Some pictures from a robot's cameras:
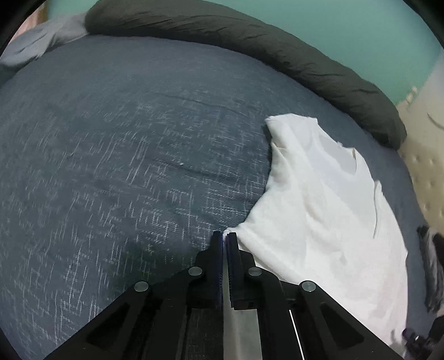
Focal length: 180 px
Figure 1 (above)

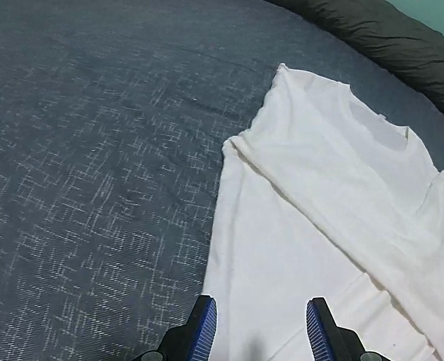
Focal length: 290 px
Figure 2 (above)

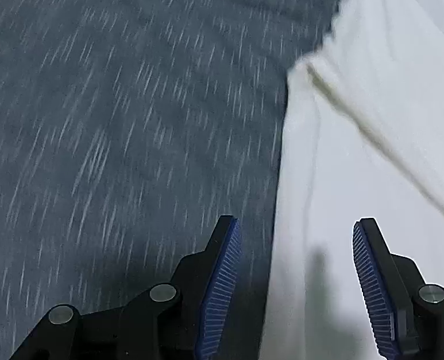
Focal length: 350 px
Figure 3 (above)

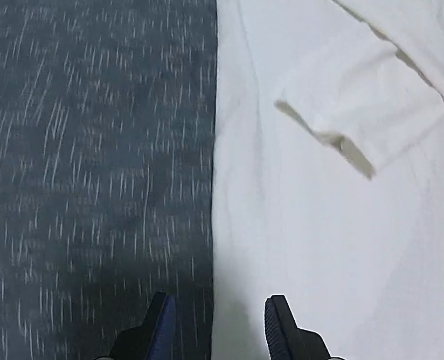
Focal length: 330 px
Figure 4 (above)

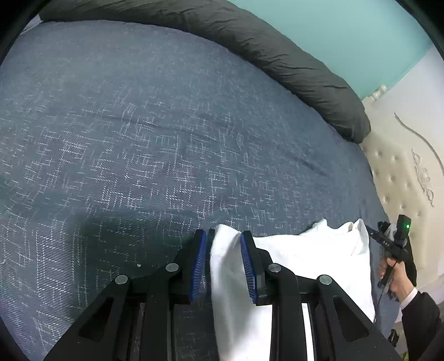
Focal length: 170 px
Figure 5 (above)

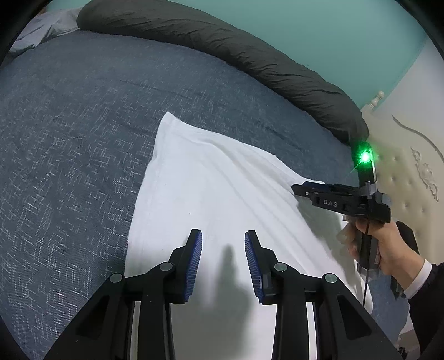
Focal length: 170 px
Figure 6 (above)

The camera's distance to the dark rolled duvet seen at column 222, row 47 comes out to 492mm.
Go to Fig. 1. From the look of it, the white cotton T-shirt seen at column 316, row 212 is 165mm from the camera.
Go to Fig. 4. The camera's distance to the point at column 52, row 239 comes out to 155mm.
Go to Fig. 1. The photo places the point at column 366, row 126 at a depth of 619mm.
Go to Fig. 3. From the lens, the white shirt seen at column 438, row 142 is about 216mm away.
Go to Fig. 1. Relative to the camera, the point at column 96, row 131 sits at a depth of 154mm.
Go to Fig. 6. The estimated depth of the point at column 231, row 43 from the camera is 490mm.
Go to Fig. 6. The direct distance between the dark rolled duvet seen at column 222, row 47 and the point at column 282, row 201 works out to 634mm.
